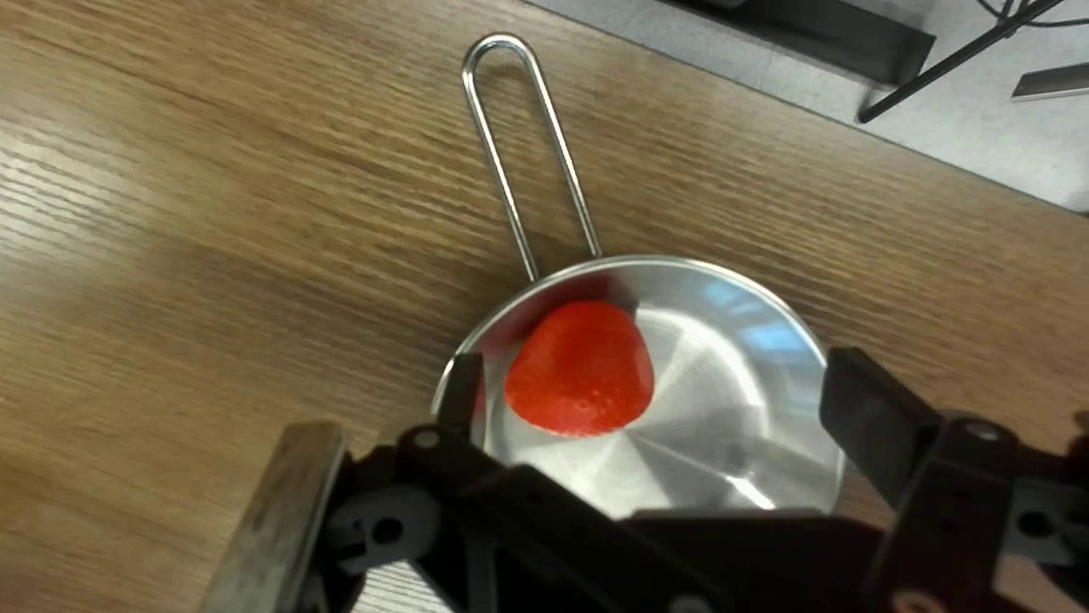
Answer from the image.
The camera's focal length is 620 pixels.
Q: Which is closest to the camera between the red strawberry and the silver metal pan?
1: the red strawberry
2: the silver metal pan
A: 1
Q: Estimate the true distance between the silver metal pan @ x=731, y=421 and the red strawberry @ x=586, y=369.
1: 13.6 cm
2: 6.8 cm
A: 2
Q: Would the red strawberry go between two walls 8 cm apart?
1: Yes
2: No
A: 1
